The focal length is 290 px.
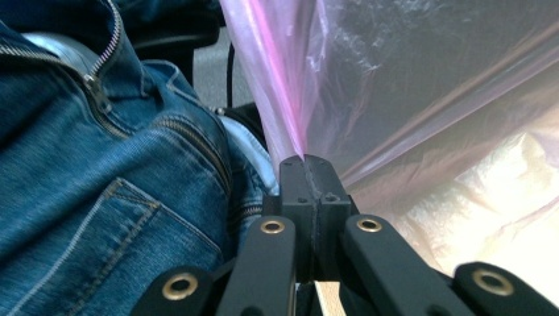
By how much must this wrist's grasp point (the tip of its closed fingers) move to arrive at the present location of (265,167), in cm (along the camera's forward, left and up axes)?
(24.5, 2.5, -0.6)

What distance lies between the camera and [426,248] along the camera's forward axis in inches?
9.02

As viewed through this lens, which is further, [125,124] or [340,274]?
[125,124]

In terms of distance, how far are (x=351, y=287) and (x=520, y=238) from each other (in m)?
0.22

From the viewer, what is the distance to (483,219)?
0.23 m

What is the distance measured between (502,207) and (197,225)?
0.792 feet

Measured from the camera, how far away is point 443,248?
22.7 cm

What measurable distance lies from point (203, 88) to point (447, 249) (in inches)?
52.99

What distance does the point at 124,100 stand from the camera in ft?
0.75

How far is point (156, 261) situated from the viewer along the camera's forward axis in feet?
0.61

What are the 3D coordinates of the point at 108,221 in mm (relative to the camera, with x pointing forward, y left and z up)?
(172, 103, -39)

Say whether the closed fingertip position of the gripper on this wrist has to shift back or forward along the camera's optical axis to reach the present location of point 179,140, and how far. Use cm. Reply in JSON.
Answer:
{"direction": "forward", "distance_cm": 9.0}

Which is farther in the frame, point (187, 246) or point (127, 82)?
point (127, 82)

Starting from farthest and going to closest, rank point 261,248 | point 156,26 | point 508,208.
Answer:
point 156,26 → point 508,208 → point 261,248

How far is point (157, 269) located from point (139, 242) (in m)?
0.02

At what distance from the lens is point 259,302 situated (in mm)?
49

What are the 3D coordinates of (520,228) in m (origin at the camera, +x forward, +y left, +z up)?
(0.220, -0.187, -0.055)

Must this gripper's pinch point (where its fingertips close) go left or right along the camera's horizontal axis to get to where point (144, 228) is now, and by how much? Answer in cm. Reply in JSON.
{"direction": "left", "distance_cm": 9.5}

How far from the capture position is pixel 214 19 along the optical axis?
438mm

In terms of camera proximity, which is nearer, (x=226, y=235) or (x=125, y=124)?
(x=125, y=124)

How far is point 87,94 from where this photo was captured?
194 mm

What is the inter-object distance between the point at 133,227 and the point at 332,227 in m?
0.15

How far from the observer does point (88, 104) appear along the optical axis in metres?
0.19

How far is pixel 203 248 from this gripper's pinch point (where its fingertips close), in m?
0.13

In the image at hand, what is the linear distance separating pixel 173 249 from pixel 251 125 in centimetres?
23.4

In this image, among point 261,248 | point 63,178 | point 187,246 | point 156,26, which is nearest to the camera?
point 261,248

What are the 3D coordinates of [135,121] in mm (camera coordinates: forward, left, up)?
(221, 111, 28)
